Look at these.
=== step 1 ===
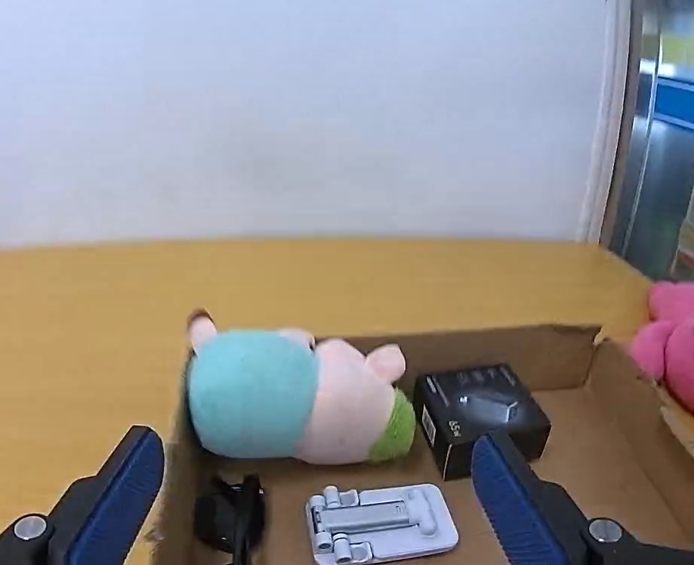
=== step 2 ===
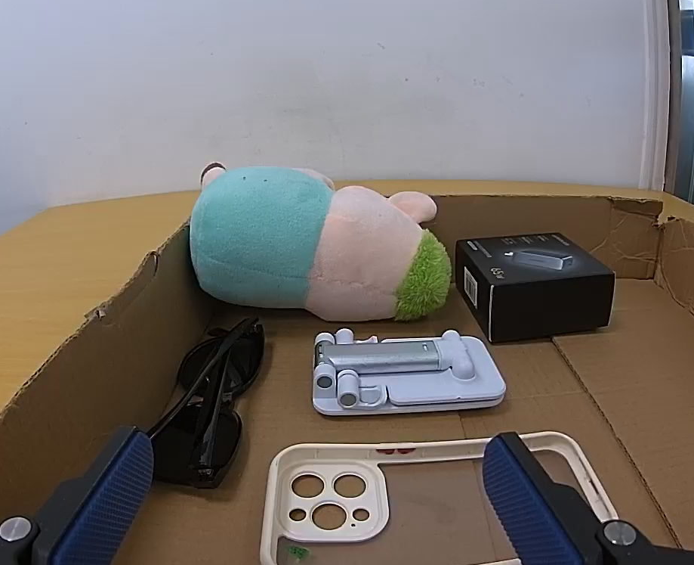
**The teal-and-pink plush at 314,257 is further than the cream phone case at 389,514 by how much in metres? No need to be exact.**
Estimated 0.11 metres.

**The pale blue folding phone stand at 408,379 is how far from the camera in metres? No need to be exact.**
Somewhere near 0.25 metres.

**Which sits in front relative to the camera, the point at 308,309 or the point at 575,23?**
It's the point at 308,309.

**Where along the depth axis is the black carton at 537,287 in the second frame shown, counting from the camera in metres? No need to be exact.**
Somewhere near 0.29 metres.

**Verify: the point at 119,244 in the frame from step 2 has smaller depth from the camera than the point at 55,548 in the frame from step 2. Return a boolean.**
false

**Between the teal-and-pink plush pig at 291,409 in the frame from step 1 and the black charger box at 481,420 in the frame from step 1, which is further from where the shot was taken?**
The black charger box, it's more distant.

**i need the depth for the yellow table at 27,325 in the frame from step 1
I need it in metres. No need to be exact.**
I'd say 0.52 metres.

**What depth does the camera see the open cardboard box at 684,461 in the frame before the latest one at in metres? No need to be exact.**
Approximately 0.32 metres.

